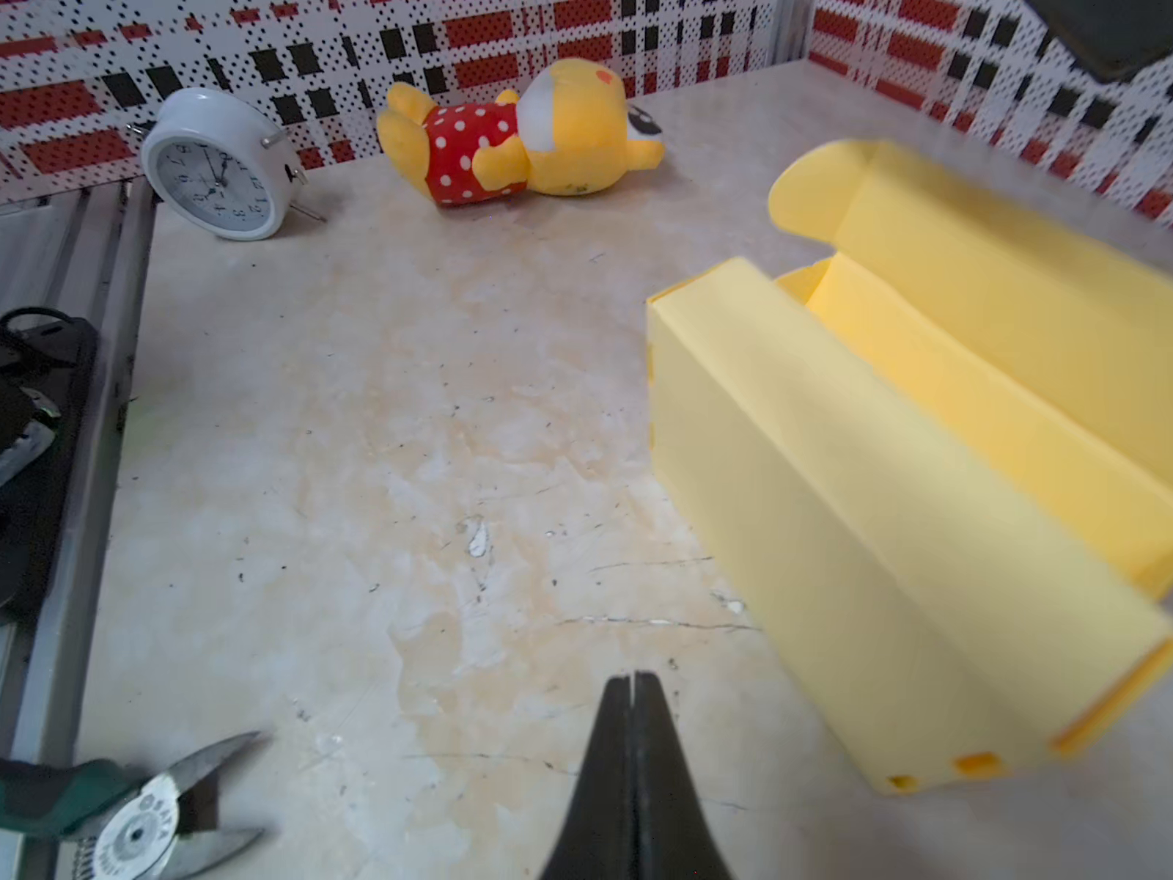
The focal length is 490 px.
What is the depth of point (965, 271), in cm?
16.4
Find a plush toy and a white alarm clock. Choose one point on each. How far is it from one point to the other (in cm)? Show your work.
Plush toy: at (520, 138), depth: about 36.6 cm
White alarm clock: at (216, 163), depth: about 34.4 cm
Offset across the image: about 21.0 cm
Depth offset = 36.6 - 34.4 = 2.2 cm
Total distance = sqrt(offset across the image^2 + depth offset^2) = sqrt(21.0^2 + 2.2^2) = 21.1 cm
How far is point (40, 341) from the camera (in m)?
0.287
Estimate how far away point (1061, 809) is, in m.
0.167
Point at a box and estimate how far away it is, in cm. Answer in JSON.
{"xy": [902, 496], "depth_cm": 12.1}
